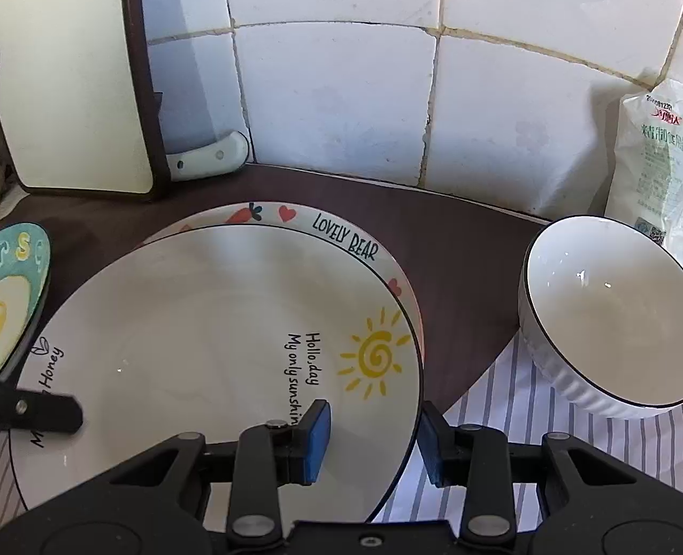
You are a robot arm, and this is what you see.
**Question:** Give me the difference in range between the surface at (343, 153) and the surface at (327, 81), the first being farther. Give it in cm. A rough figure will do.
**Answer:** 4 cm

**Question:** How far from the camera would you say the surface at (152, 160) is in cm? A rough figure will do.
**Answer:** 29 cm

**Question:** What's the distance to the surface at (401, 187) from the camera position in cm? A rough figure will do.
**Answer:** 30 cm

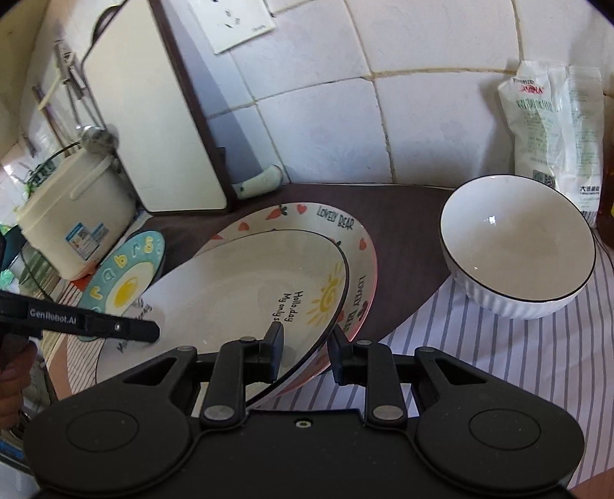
**Question:** Give me the difference in range between the surface at (202, 239) and the surface at (472, 99), the first being farther. Give it in cm. A rough figure will do.
**Answer:** 17 cm

**Question:** How far from the camera would you say the surface at (328, 218) is in cm? A rough figure will do.
**Answer:** 26 cm

**Question:** What's the distance to the surface at (464, 219) from the camera position in cm? A rough figure will do.
**Answer:** 18 cm

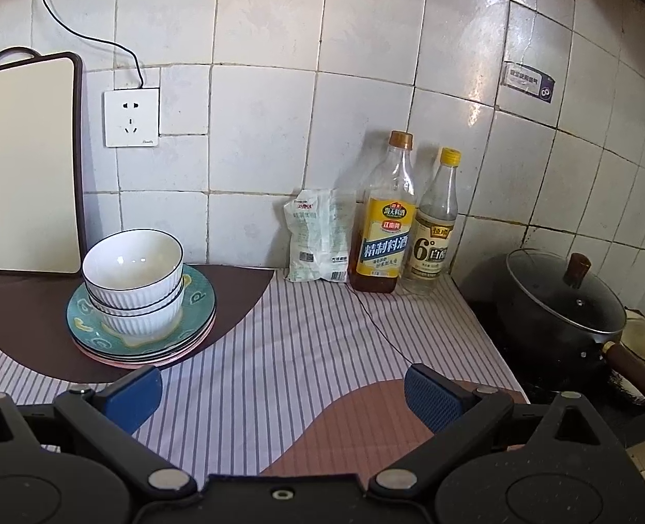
**Question:** Give me the difference in range between the surface at (248, 169) and the surface at (324, 27), the first being farther. Give it in cm. A rough figure will do.
**Answer:** 11 cm

**Question:** How far from the camera would you say the surface at (326, 456) is in cm? A rough figure will do.
**Answer:** 35 cm

**Question:** What's the distance to the surface at (223, 43) from the camera position in cm? A rough figure will do.
**Answer:** 46 cm

